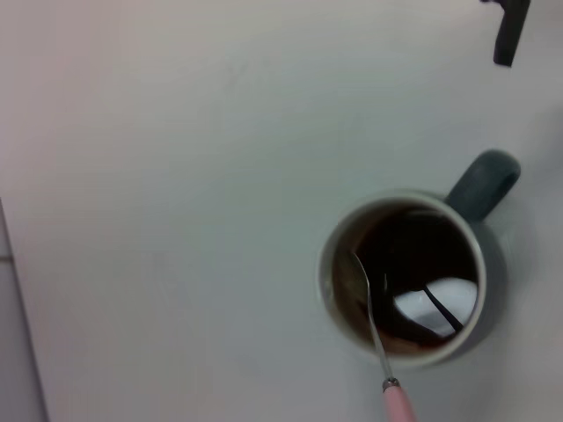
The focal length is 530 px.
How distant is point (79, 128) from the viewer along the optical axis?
44.6cm

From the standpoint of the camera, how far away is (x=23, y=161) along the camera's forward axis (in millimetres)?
469

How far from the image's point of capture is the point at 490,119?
1.037 feet

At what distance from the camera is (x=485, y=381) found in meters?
0.306

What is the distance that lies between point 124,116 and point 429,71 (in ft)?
0.773

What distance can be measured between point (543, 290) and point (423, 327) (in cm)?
6.8

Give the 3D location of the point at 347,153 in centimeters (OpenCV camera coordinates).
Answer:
(4.7, -3.9, 35.0)

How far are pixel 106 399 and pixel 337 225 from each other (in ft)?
0.846

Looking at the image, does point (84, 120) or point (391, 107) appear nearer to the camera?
point (391, 107)

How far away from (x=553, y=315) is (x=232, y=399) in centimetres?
20.8

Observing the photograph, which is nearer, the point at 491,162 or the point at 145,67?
the point at 491,162

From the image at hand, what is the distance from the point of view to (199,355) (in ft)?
1.253

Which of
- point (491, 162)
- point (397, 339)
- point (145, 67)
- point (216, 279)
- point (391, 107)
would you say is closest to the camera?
point (491, 162)

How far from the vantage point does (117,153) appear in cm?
42.8

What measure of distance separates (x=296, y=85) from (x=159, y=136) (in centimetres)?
11.6

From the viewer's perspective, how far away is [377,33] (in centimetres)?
34.8

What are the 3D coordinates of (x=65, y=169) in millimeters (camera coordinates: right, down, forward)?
(-174, -37, 449)

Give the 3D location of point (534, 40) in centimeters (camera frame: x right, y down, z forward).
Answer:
(14.9, -10.0, 31.1)

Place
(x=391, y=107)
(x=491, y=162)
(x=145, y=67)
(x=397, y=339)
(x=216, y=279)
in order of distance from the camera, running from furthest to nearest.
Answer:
1. (x=145, y=67)
2. (x=216, y=279)
3. (x=391, y=107)
4. (x=397, y=339)
5. (x=491, y=162)

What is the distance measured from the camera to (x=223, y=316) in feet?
1.237

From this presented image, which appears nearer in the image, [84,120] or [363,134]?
[363,134]

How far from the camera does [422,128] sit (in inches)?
13.05

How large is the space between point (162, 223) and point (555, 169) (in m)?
0.264
